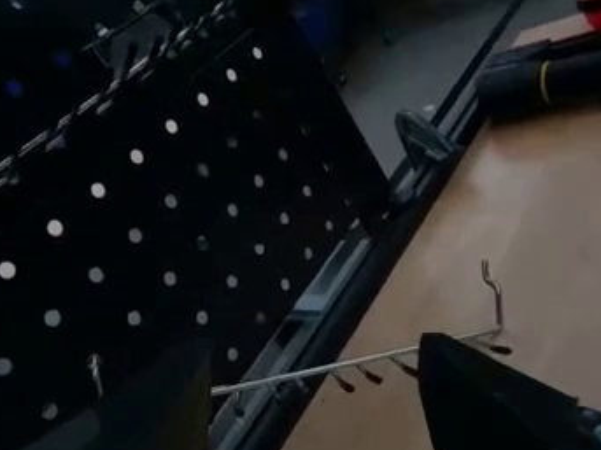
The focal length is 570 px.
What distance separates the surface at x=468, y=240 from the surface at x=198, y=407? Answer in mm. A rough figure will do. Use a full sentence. A straight line from the surface at x=468, y=240 to the surface at x=198, y=407 would be 367mm long.
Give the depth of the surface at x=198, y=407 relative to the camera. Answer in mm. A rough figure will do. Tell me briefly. The depth of the surface at x=198, y=407 is 83mm.
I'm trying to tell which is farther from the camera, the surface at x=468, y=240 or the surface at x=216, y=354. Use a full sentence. In terms of distance to the camera, between the surface at x=468, y=240 and the surface at x=216, y=354 the larger belongs to the surface at x=468, y=240.
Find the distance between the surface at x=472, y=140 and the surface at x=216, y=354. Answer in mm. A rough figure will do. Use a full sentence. Taking depth into account, the surface at x=472, y=140 and the surface at x=216, y=354 are 328mm apart.
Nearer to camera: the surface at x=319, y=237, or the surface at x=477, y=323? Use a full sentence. Of the surface at x=319, y=237 and the surface at x=477, y=323, the shallower in depth is the surface at x=477, y=323.
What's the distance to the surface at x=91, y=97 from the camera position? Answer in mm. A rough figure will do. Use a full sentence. Seen from the camera, the surface at x=91, y=97 lies at a depth of 306mm.
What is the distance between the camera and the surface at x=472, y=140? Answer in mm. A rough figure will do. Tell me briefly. The surface at x=472, y=140 lies at roughly 538mm from the camera.
